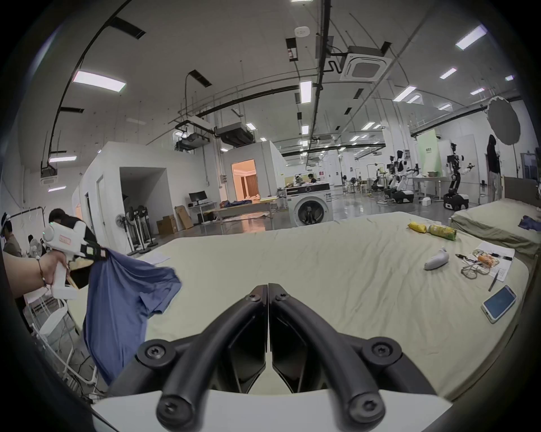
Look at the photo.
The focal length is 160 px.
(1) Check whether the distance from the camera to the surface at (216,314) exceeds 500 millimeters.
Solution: no
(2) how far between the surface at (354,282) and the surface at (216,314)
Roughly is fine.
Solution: 41 centimeters
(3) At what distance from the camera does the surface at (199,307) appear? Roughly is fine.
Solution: 40 centimeters
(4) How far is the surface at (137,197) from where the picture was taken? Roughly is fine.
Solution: 522 centimeters
